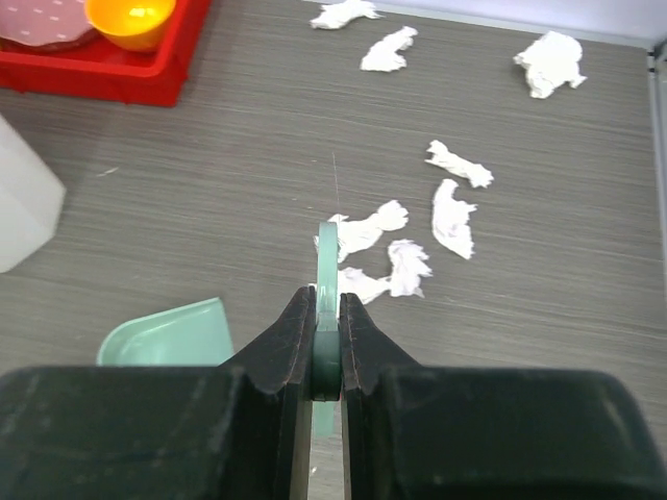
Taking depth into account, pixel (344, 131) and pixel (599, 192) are 0.322 m apart.
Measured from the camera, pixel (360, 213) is 0.483 m away.
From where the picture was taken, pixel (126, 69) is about 0.459 m away.
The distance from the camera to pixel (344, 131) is 0.521 m.
